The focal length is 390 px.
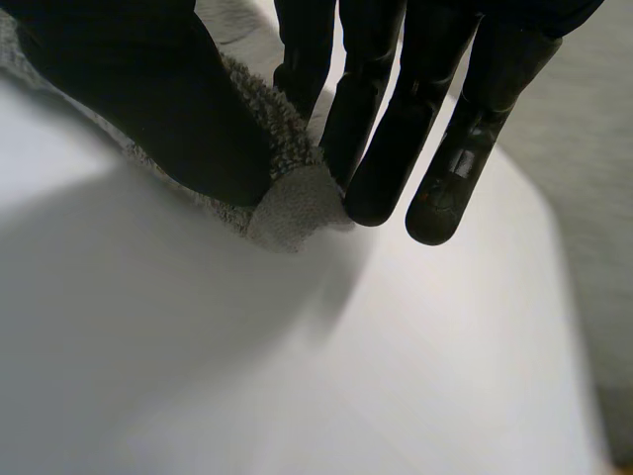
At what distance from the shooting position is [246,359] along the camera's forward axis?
16.9 cm

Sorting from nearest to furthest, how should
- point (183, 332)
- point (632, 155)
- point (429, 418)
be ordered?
point (183, 332), point (429, 418), point (632, 155)

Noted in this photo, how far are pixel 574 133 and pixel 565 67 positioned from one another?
9.1 centimetres

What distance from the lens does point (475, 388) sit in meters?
0.263

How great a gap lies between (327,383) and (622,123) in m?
0.571

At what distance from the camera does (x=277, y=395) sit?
17.0 centimetres

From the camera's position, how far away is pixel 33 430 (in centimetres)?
11.9

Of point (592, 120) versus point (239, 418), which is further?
point (592, 120)

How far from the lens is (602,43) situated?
48.8 centimetres

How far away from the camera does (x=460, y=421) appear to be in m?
0.241

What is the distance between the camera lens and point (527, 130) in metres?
0.567

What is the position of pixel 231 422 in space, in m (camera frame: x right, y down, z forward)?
(-0.032, 0.075, 0.154)

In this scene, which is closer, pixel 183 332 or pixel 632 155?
pixel 183 332

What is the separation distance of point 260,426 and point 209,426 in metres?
0.022

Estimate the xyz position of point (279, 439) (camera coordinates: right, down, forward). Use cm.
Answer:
(-1.4, 8.7, 16.3)

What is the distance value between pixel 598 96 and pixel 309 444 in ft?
1.922

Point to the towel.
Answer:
(292,203)

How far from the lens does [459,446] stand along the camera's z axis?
0.232m
